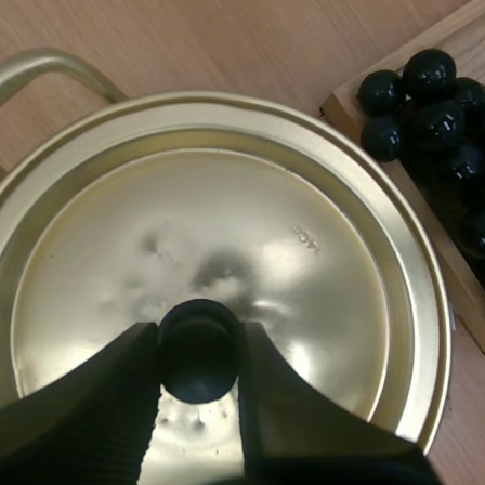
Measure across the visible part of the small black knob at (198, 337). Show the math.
Real span ≈ 3.1 cm
Endpoints: (198, 299), (198, 404)
Apparent span = 404 - 299 = 105 px
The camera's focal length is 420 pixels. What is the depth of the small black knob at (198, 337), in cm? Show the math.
Depth = focal length * real span / apparent span = 420 * 3.1 / 105 = 12.4 cm
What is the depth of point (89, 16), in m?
0.22
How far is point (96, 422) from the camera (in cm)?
7.7
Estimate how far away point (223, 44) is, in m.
0.22
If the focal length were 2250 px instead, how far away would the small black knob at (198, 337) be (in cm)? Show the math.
Depth = focal length * real span / apparent span = 2250 * 3.1 / 105 = 66.4 cm
